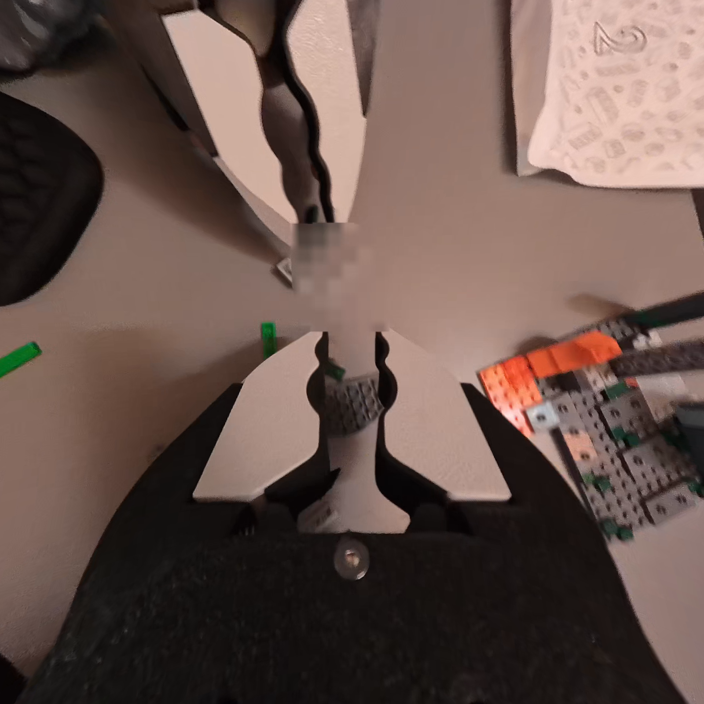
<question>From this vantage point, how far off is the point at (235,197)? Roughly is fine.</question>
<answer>Approximately 20 cm</answer>
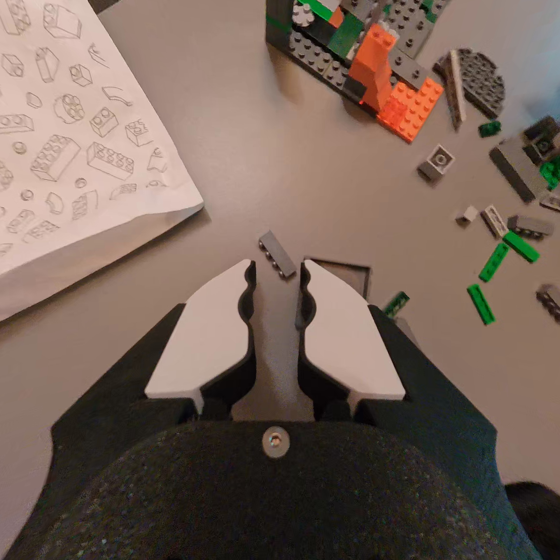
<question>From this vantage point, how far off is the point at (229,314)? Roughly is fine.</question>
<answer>Approximately 9 cm</answer>
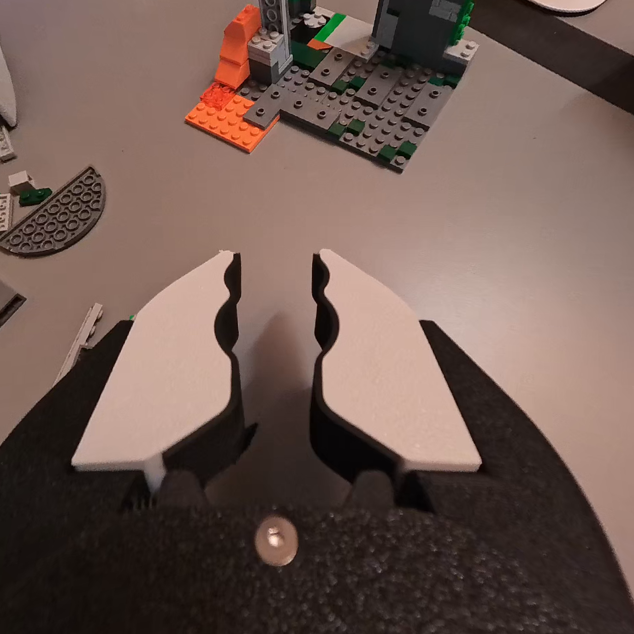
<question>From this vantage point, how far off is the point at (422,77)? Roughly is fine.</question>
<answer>Approximately 22 cm</answer>
